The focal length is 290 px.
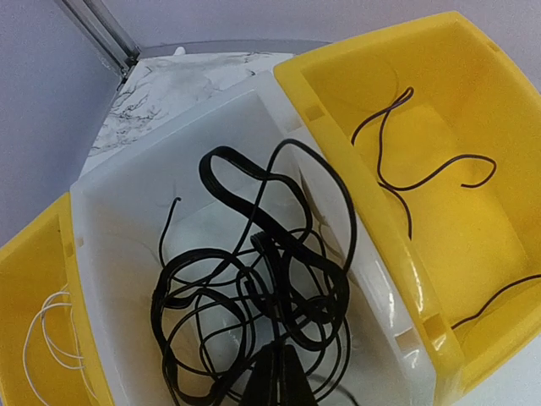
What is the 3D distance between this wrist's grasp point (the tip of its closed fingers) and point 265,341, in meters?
0.07

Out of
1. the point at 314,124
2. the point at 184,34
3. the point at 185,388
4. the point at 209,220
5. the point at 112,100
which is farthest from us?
the point at 112,100

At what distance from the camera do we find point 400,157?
174 millimetres

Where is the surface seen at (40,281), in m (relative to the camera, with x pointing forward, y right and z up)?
(0.172, -0.191, -0.059)

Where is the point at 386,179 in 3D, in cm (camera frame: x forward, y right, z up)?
(17.2, 7.1, 1.8)

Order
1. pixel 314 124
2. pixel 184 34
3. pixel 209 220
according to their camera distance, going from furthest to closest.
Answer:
pixel 184 34, pixel 209 220, pixel 314 124

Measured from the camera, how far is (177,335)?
0.15 meters

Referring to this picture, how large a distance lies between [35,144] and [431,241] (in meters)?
0.38

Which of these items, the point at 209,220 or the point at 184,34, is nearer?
the point at 209,220

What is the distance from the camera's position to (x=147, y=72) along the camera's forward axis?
260 millimetres

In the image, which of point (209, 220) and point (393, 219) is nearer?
point (393, 219)

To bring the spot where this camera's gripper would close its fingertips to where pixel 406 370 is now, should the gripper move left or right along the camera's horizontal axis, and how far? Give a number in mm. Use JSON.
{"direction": "right", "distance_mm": 41}

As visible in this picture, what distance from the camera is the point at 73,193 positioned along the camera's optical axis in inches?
4.91

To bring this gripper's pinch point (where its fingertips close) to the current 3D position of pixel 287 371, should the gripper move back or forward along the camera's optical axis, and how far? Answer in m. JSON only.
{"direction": "back", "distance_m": 0.021}

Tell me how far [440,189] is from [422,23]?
102mm

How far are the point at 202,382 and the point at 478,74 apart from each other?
0.24 m

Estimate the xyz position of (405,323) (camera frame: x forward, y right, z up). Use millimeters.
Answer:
(80, 41, -37)

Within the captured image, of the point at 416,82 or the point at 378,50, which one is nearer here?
the point at 378,50

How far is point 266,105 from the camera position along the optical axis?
11.6 centimetres

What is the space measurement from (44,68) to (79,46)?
5.5cm

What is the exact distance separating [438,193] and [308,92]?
11.0 cm

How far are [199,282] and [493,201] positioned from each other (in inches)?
7.64

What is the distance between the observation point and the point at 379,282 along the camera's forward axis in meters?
0.09

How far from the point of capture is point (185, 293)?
171mm

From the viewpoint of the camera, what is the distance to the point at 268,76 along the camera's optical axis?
12.0cm

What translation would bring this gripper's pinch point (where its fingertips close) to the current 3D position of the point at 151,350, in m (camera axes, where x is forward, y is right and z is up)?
(0.029, -0.063, -0.018)

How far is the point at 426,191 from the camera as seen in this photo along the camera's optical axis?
0.16 metres
